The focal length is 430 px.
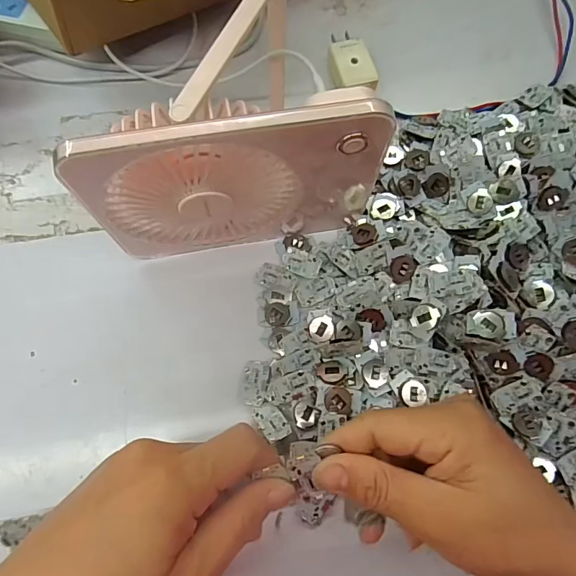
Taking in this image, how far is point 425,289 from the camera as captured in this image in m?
0.307

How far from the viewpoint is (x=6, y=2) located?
1.205 feet

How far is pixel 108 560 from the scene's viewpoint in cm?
16.4

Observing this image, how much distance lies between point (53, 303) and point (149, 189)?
0.128m

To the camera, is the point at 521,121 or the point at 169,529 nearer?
the point at 169,529

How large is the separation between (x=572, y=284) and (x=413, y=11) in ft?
0.966

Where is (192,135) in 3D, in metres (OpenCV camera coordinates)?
(-0.047, -0.075, 0.212)

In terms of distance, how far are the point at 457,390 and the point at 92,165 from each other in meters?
0.262

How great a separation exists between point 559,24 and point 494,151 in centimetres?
16.0

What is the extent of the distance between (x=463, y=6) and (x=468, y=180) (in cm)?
21.0

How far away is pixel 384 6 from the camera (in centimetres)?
41.1

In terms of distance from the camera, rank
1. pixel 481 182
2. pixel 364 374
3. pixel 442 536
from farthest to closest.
pixel 481 182
pixel 364 374
pixel 442 536

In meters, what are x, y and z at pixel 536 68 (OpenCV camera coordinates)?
(0.223, -0.197, 0.387)

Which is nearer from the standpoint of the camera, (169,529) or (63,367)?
(169,529)

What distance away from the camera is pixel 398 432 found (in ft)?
0.680

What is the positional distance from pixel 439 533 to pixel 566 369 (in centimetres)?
16.1

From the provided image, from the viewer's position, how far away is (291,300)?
0.319m

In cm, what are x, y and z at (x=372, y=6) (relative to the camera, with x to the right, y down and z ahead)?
(8.0, -26.7, 40.9)

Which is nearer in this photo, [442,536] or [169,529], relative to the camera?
[169,529]

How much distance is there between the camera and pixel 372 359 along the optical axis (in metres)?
0.296

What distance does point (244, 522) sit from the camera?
0.644ft

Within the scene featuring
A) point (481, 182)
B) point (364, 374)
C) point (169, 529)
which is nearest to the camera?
point (169, 529)

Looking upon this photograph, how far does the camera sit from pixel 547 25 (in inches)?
15.62
